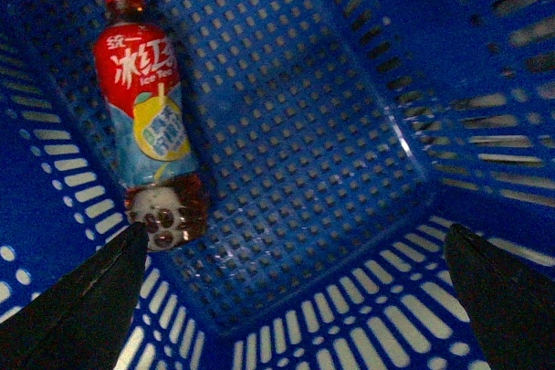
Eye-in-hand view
How far should the end effector advance along its axis to be level with the drink at (149, 123)?
A. 18 cm
B. 4 cm
C. 9 cm
A
how far left-right is the blue basket at (482, 68) relative to the hand
A. left: 12 cm
B. right: 12 cm
B
Sideways, where's the drink at (149, 123) compared to the fingertips?
A. right: 10 cm
B. left: 10 cm
B
Give me the depth of the blue basket at (482, 68).
A. 22 cm
B. 12 cm
A
